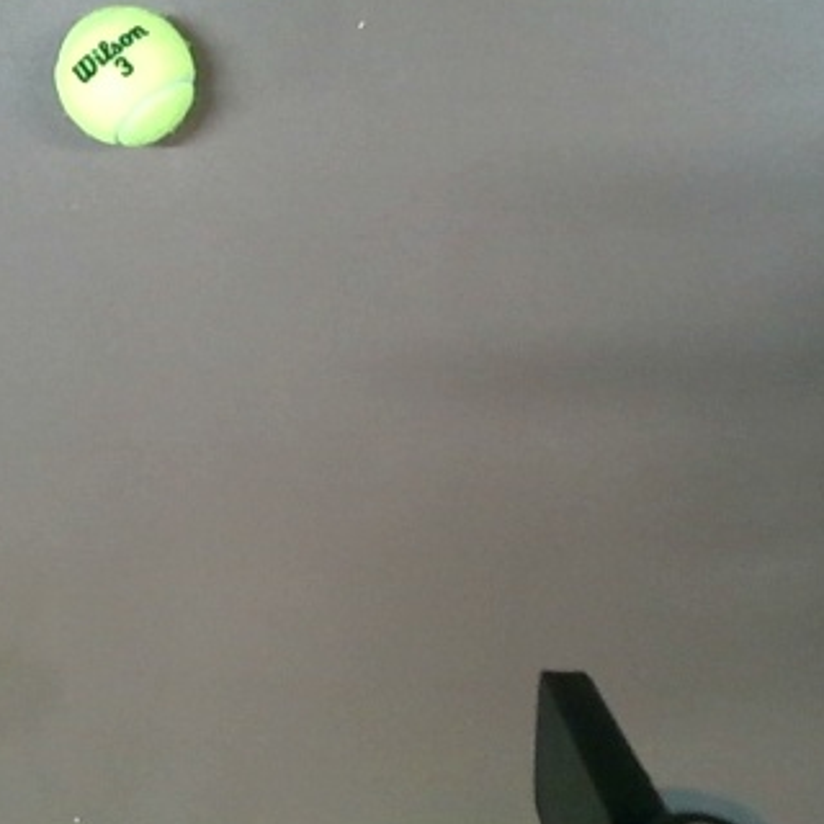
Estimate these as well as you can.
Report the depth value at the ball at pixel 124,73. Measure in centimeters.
47.4 centimeters.

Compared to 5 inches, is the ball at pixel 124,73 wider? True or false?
False.

